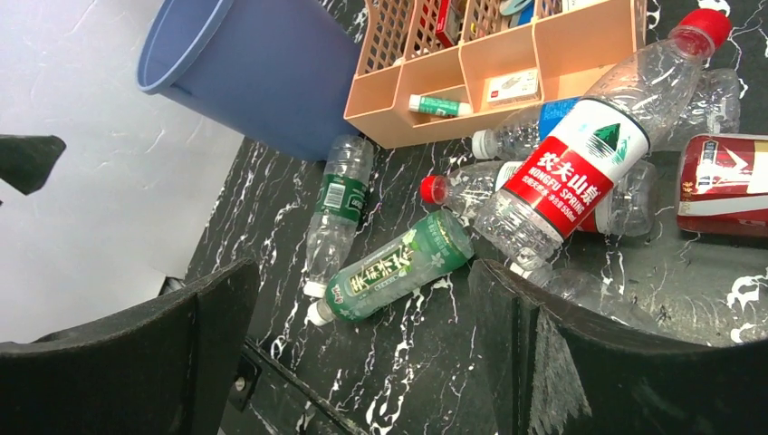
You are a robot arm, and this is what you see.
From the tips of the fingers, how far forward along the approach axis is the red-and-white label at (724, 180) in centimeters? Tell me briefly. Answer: 10.4 cm from the fingertips.
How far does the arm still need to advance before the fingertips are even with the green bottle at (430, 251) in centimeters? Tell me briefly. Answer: Roughly 14.8 cm.
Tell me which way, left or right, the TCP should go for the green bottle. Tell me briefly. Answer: Right for the green bottle.
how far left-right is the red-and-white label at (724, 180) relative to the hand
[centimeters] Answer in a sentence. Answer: It's 24.1 cm right.
